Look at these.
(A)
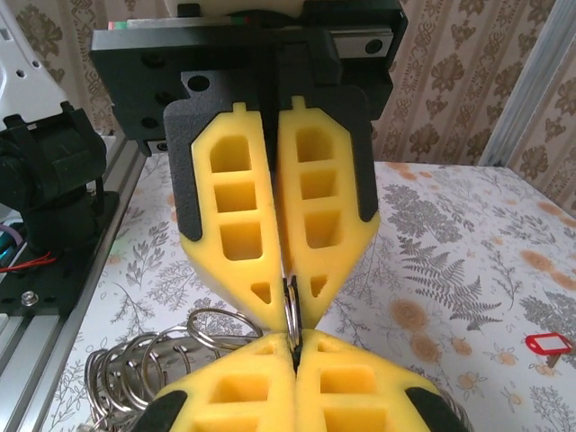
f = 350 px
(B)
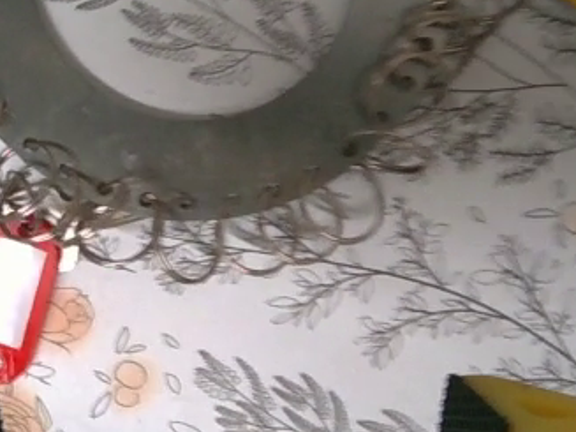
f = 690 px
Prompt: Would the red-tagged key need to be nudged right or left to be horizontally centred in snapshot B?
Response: Right.

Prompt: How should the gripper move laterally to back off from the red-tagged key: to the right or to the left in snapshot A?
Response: Left.

